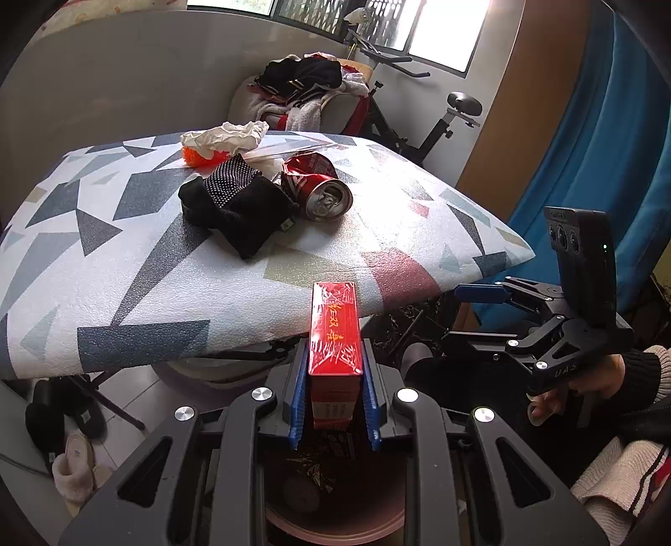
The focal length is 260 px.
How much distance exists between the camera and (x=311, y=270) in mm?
237

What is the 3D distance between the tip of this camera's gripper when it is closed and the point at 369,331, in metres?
0.73

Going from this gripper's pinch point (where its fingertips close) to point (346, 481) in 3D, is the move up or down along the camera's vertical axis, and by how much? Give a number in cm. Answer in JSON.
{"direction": "down", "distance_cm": 33.6}

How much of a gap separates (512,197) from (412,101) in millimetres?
987

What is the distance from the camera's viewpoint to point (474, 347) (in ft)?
0.47

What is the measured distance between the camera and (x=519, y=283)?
0.711 ft

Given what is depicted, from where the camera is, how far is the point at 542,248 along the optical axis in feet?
2.00

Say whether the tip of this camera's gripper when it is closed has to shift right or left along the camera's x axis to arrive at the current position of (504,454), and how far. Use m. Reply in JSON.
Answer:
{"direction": "right", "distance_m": 0.050}

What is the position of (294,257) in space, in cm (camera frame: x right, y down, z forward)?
(-3.7, -2.1, 24.4)

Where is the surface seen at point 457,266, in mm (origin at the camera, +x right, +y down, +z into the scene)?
(162, -17, 310)

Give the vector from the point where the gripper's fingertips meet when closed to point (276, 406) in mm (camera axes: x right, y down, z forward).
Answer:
(-19, 8, -51)

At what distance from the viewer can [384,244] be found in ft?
0.97

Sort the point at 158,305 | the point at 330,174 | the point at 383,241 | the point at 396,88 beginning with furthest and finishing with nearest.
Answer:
the point at 396,88, the point at 330,174, the point at 383,241, the point at 158,305

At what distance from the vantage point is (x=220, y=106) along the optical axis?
1.03 m

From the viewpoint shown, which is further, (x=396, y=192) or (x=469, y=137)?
(x=469, y=137)

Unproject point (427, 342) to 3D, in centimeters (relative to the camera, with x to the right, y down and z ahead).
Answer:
(33.4, 22.3, 86.0)

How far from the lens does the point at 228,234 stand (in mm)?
215

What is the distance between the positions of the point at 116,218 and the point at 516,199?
4.098ft

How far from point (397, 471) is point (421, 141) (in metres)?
1.73

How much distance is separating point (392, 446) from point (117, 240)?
0.29 meters

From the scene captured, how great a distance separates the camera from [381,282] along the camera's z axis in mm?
250

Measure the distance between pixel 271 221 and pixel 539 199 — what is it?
1.00 metres

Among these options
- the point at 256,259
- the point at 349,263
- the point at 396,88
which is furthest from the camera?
the point at 396,88

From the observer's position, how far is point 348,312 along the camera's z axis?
120mm

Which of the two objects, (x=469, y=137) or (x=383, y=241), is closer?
(x=383, y=241)

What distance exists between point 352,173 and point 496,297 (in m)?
0.34

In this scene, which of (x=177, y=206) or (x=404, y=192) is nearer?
(x=177, y=206)
